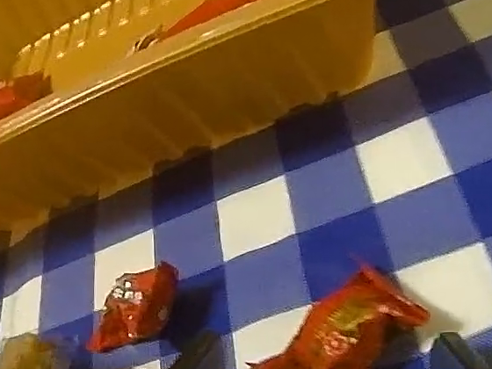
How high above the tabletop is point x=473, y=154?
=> Its height is 0 centimetres.
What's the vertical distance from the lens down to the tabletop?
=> The camera is at 17 centimetres.
